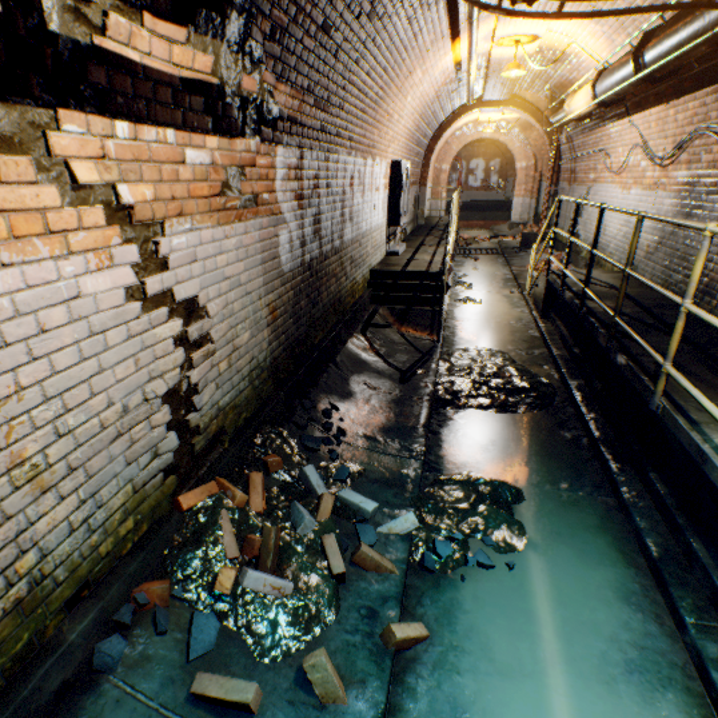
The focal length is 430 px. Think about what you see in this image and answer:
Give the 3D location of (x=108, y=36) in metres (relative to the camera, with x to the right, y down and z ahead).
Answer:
(-1.06, -1.36, 1.84)

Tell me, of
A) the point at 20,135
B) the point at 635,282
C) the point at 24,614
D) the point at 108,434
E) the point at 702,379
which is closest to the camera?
the point at 20,135

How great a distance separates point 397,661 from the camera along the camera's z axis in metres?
2.41

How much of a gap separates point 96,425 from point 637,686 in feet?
10.4

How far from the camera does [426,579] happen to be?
2.93 metres

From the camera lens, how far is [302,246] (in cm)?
457

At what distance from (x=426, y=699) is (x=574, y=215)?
246 inches

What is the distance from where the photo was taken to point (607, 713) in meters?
2.18

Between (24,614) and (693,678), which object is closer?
(24,614)

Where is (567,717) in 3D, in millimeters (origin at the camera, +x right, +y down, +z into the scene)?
(1078, 1858, 2159)

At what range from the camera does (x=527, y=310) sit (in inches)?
360

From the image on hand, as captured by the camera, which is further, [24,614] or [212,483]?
[212,483]

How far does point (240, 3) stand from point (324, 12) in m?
1.42

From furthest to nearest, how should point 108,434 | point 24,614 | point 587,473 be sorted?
point 587,473, point 108,434, point 24,614

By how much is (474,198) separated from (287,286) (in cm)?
3416

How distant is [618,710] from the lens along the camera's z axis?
2.19 meters

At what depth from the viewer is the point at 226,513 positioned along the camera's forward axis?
8.84 ft

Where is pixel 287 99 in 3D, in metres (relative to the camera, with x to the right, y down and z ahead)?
(-0.61, -2.18, 3.69)

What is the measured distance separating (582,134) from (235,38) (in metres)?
11.4

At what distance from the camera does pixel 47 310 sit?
1.72m

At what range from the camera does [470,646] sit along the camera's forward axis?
250cm

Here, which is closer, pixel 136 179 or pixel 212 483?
pixel 136 179

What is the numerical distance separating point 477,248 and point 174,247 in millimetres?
16024
